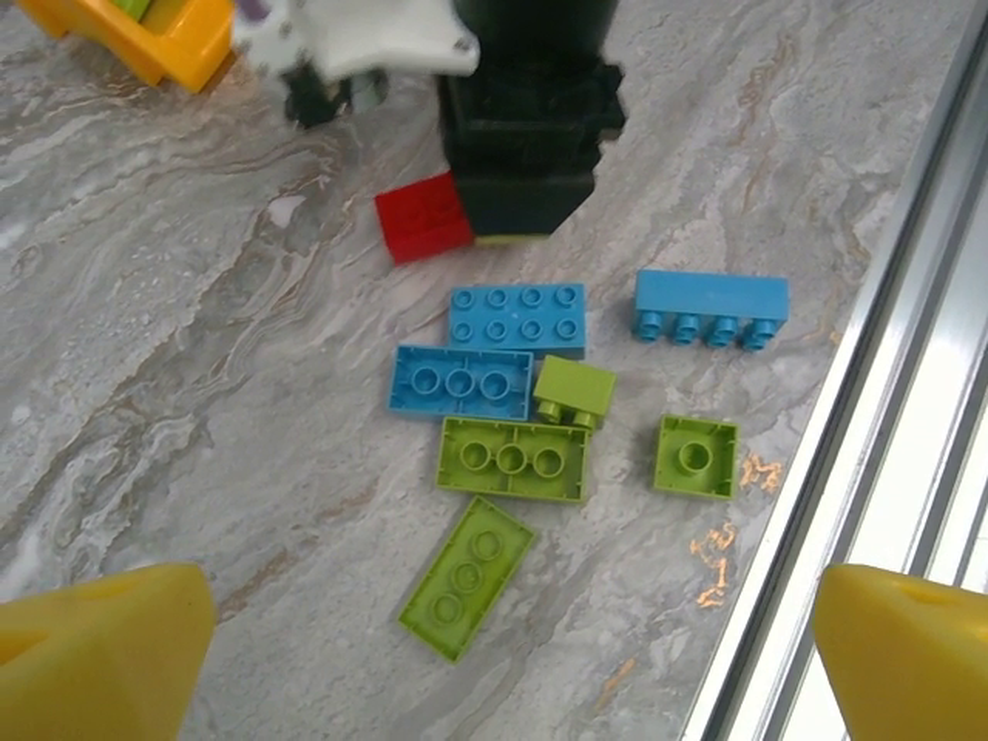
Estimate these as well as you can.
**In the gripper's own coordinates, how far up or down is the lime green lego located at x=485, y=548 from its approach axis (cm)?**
down 11.3

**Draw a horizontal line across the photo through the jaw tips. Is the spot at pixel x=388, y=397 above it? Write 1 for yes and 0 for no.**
1

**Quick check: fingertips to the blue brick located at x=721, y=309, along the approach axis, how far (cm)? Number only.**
17.7

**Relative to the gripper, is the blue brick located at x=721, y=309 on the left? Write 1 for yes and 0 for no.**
0

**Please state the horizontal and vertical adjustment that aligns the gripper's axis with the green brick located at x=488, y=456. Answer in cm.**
left 0.9, then down 7.5

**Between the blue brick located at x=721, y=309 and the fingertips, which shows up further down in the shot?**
the fingertips

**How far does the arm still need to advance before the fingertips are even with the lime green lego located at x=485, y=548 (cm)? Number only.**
13.7

